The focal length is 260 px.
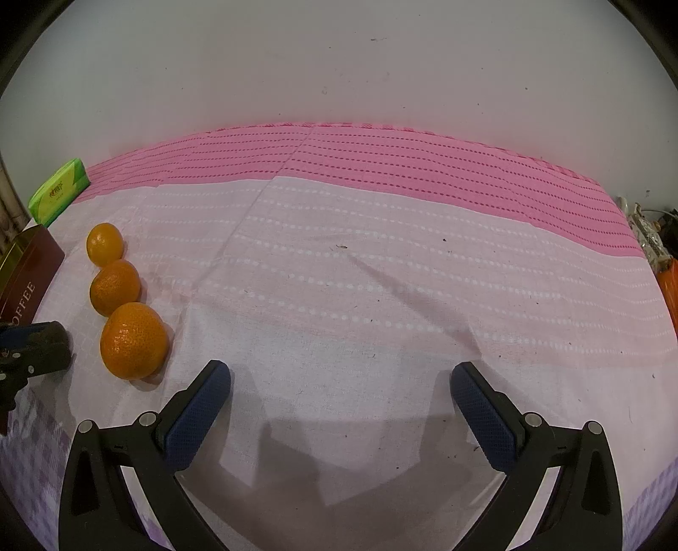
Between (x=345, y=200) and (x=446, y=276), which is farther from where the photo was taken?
(x=345, y=200)

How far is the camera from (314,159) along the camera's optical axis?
0.242 metres

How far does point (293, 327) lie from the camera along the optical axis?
13.3 cm

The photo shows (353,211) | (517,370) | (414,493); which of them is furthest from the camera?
(353,211)

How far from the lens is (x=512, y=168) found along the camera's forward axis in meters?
0.255

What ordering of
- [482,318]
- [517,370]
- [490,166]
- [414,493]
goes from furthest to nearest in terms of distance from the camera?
1. [490,166]
2. [482,318]
3. [517,370]
4. [414,493]

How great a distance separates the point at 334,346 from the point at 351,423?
39 millimetres

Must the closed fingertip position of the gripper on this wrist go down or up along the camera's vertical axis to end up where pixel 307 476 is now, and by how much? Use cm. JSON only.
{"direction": "down", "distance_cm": 4.4}

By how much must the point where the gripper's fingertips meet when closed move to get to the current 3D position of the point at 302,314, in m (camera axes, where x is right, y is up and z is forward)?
(-0.021, 0.023, 0.009)

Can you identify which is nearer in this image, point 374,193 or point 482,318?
point 482,318

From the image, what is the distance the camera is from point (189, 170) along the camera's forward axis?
244mm

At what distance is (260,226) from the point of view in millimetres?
178

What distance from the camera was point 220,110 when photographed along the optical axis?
284mm

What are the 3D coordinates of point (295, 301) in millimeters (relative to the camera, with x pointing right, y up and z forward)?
(-24, -7, 143)

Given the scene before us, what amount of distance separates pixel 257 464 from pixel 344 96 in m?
0.363

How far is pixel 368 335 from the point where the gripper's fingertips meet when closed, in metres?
0.018

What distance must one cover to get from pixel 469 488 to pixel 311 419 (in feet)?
0.274

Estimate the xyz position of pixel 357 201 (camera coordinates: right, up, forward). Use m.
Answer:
(0.014, 0.069, 0.199)

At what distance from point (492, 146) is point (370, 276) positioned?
0.950ft

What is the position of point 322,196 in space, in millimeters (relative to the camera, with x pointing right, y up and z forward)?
(-15, 73, 202)

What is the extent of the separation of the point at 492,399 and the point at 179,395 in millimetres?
110

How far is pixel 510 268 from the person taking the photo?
0.164m

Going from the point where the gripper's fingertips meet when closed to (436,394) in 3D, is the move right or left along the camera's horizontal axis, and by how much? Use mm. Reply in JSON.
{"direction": "right", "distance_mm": 46}

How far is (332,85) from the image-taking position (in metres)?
0.252

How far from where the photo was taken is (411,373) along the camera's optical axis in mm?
120

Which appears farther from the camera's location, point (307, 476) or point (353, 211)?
point (353, 211)

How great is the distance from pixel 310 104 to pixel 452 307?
301mm
